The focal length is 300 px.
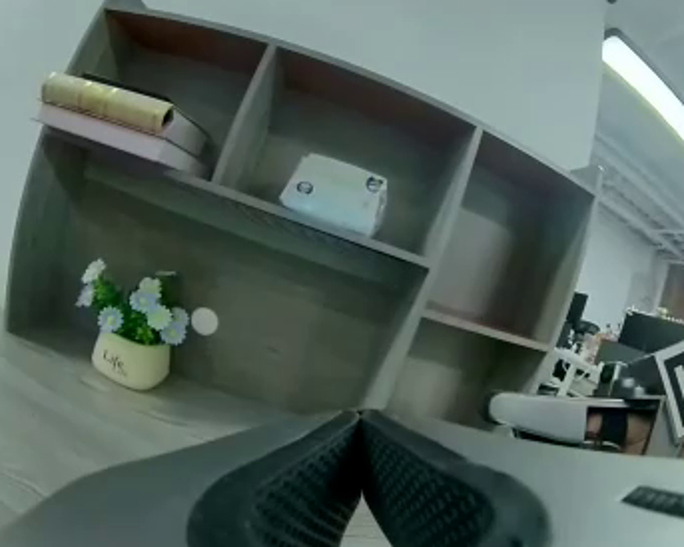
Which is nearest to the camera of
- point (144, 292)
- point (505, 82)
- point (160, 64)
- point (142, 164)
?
point (142, 164)

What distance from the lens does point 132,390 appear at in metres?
0.422

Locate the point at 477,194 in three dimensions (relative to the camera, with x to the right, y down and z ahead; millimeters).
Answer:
(255, -148, 523)

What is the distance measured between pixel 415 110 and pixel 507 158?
173 mm

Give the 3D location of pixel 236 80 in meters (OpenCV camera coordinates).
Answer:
(-0.193, -0.340, 0.465)

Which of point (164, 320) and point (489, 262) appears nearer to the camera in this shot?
point (164, 320)

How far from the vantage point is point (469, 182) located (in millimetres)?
518

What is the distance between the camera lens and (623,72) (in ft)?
3.429

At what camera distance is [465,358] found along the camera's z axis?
0.563m

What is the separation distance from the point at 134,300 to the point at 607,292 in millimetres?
4641

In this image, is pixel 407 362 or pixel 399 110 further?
pixel 407 362

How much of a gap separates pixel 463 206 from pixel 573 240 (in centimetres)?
20.8

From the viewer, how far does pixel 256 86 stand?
349mm

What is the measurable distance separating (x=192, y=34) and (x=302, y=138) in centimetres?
24.4

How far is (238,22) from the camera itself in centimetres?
44.9

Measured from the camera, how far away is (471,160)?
382 mm

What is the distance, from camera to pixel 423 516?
0.218ft

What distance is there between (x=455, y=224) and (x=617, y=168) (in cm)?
320.2

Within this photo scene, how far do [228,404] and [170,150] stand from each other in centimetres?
41.6

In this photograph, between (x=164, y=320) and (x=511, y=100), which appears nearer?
(x=164, y=320)

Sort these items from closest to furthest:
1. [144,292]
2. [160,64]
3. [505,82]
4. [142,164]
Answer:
[142,164] < [144,292] < [160,64] < [505,82]

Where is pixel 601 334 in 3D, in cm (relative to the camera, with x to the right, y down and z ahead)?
(242.9, 61.7, 226.5)

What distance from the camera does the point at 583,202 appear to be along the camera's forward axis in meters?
0.428
